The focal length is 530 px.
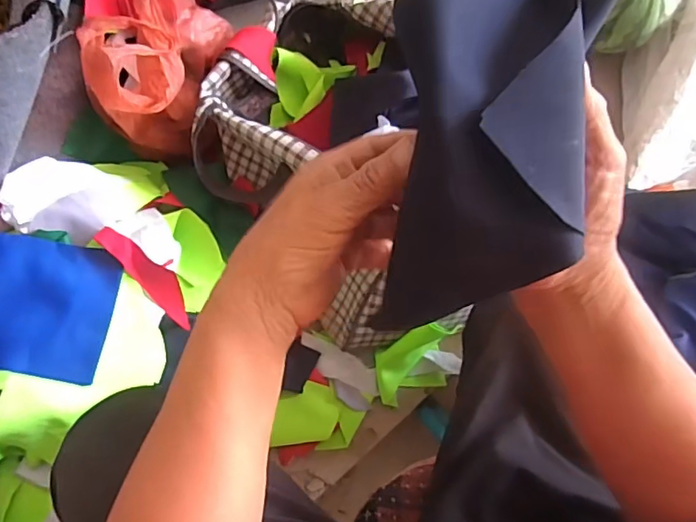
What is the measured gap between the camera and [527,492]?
42.5cm

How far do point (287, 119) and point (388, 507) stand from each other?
51.6cm

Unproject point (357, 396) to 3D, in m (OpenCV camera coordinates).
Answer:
(0.012, 0.188, 0.727)

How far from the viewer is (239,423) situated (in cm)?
26.7

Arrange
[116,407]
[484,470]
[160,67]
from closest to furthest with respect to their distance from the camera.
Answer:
[116,407], [484,470], [160,67]

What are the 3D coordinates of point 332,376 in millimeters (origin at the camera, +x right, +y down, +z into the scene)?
(-24, 161, 728)

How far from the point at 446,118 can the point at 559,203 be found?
2.32 inches

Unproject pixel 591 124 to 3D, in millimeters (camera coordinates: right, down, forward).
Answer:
(110, -62, 251)

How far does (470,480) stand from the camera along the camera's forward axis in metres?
0.432

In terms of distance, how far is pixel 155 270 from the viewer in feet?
1.891

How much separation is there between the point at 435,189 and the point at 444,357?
53.6 centimetres

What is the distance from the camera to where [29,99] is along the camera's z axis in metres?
0.484

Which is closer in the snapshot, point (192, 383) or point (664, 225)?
point (192, 383)

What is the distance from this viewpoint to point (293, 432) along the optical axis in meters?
0.693

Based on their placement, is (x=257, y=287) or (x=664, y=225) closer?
(x=257, y=287)

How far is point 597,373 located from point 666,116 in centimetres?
61.3

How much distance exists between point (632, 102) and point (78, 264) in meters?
0.802

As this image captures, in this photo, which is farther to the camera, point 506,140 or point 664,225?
point 664,225

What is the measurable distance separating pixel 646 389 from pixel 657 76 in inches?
26.23

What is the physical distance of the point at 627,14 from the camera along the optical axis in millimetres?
762

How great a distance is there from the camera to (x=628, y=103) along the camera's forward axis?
83.4 cm

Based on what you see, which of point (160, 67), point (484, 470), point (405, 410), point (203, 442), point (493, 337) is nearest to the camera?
point (203, 442)

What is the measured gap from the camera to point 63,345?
527 millimetres
